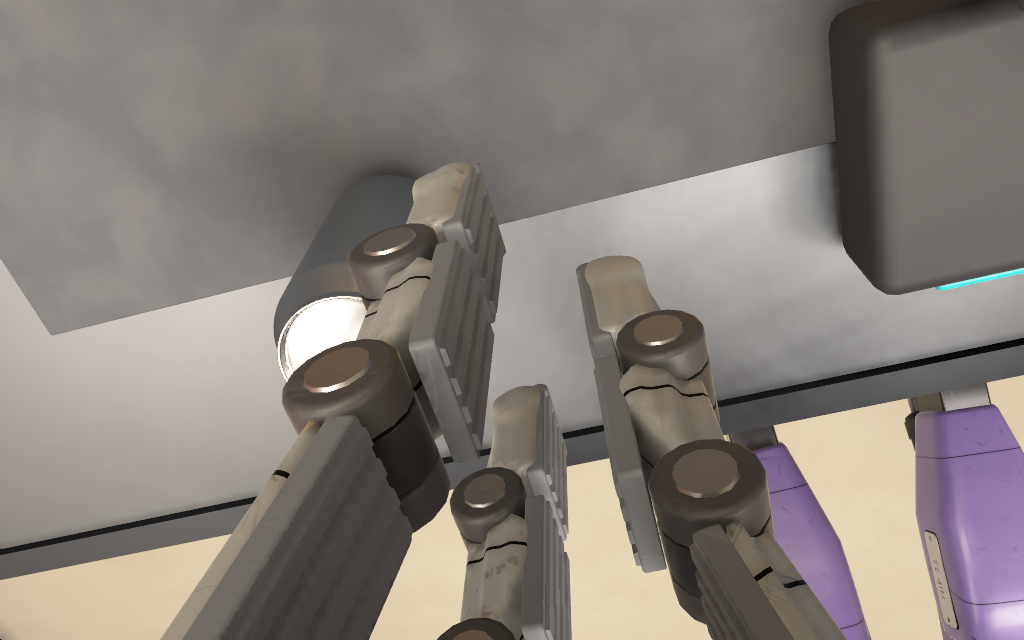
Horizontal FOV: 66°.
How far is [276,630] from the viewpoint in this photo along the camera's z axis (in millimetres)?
71

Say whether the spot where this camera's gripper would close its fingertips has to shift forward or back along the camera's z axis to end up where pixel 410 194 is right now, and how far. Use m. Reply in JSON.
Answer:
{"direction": "forward", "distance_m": 0.199}

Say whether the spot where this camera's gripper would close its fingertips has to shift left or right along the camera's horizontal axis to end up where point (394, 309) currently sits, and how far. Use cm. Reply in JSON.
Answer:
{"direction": "left", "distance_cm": 2.5}

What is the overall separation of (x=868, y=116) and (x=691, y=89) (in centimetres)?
7.7

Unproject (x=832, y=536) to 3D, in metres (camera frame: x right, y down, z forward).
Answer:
(0.308, 0.208, 0.763)

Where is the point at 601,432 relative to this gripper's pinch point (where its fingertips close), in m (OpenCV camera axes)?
(0.041, 0.056, 0.295)

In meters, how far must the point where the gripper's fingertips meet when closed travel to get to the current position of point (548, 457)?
0.021

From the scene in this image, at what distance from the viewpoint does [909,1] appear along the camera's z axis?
0.315 metres

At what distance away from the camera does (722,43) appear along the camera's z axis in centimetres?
34.5

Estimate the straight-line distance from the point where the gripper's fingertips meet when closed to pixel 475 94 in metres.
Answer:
0.233

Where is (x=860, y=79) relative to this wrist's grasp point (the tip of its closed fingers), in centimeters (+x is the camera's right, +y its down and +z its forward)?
(12.7, -10.2, 15.7)

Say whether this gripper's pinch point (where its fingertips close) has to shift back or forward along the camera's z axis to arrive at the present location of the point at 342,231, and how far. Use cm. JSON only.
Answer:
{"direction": "forward", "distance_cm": 16.0}

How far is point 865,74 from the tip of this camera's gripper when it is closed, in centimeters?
22.4

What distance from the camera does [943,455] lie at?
2.510ft

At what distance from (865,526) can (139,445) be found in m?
1.479

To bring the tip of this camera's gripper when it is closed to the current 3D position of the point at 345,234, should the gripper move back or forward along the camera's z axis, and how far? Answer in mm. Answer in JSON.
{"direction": "forward", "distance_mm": 157}

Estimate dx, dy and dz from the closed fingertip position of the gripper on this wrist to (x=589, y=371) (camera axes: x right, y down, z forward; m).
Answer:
(0.033, 0.020, 0.282)

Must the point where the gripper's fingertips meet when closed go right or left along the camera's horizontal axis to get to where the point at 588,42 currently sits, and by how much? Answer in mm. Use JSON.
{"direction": "right", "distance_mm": 24}

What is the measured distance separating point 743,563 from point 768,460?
74.9 cm

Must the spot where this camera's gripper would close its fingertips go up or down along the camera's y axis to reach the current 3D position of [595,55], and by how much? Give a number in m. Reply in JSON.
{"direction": "up", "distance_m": 0.124}
